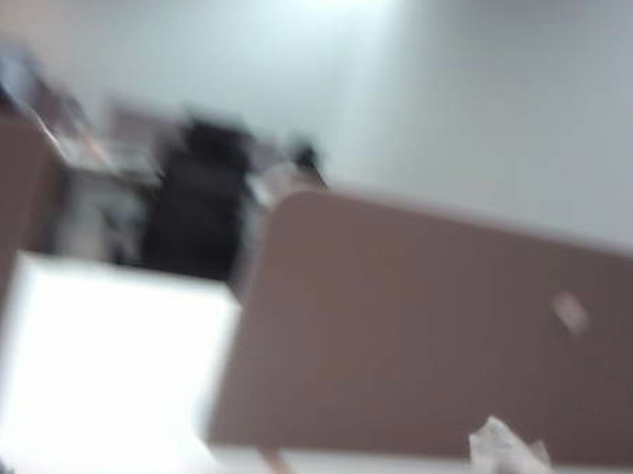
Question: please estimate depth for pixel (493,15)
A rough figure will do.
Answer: Looks like 275 cm.

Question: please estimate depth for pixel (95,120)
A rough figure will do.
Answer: Looks like 391 cm.

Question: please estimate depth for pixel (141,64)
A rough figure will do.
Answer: Looks like 393 cm.

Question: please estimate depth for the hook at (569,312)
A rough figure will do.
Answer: Looks like 78 cm.

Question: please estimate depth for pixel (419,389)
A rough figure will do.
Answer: Looks like 73 cm.

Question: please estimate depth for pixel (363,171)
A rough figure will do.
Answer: Looks like 368 cm.

